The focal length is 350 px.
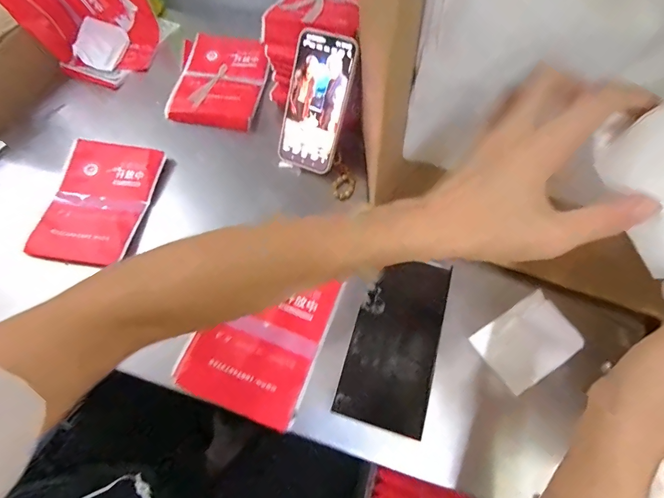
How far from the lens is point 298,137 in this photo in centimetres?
44.5

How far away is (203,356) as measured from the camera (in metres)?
0.360

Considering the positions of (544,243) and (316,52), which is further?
(316,52)

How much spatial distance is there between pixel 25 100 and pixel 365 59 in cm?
51.5

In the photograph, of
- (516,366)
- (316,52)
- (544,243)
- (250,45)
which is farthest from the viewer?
(250,45)

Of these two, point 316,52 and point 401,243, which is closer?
point 401,243

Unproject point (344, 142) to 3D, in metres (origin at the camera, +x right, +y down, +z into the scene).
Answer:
(0.016, -0.132, 0.435)

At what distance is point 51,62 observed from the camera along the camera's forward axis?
53.5cm

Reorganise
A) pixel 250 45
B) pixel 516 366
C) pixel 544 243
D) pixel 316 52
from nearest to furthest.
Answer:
pixel 544 243, pixel 516 366, pixel 316 52, pixel 250 45

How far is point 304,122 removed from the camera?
438mm

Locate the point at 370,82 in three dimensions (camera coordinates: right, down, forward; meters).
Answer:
(0.045, -0.194, 0.409)

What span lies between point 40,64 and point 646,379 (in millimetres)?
774

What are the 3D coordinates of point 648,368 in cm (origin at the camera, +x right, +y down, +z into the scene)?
(18.3, 6.9, 20.4)

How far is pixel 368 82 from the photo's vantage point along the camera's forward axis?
1.339 ft

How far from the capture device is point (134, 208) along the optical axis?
43.3cm

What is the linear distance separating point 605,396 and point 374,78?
367 mm

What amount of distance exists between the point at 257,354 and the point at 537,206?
0.285 metres

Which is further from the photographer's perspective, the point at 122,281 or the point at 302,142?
the point at 302,142

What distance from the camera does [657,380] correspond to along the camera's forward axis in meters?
0.198

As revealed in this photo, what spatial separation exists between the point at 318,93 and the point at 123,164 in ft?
0.875

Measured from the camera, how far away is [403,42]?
0.381 m

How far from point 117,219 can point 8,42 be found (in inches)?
12.49

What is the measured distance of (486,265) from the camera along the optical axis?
0.420 metres
